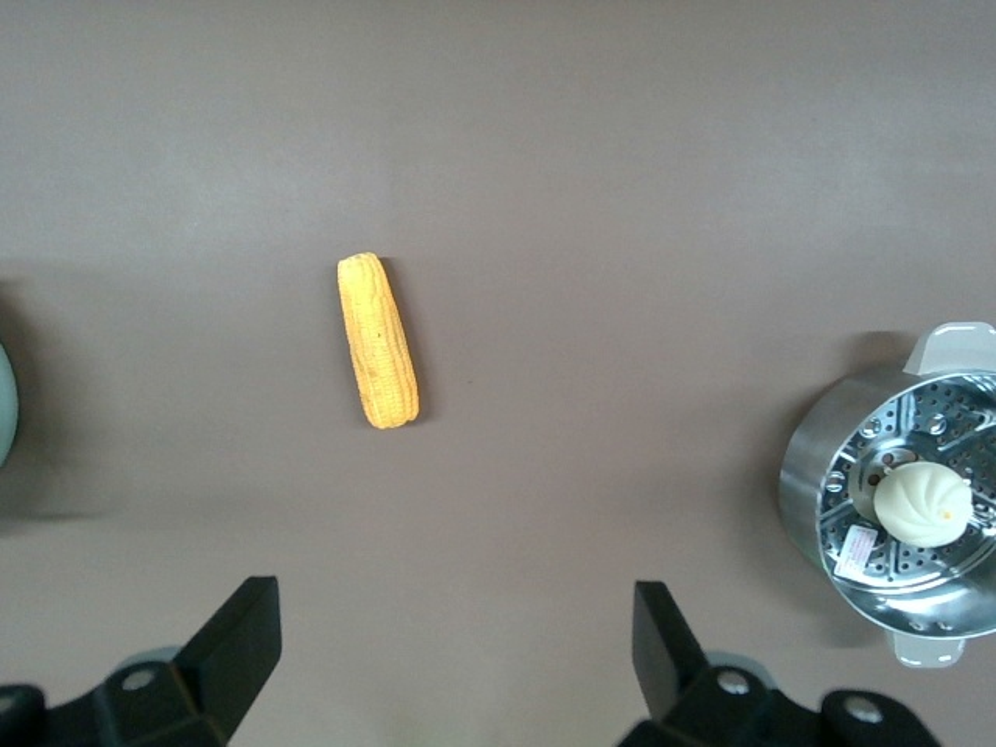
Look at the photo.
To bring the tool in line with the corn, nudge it left.
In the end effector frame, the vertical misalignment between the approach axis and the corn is 43mm up.
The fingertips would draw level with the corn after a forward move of 368mm.
